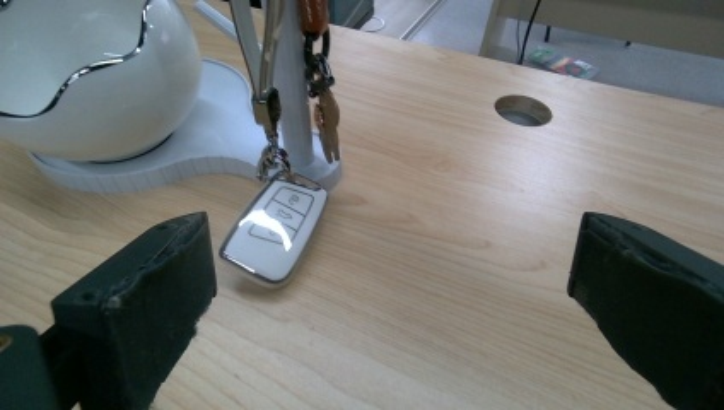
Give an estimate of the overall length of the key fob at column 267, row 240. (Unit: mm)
65
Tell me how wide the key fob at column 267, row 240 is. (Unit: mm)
38
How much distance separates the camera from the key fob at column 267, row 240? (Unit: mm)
196
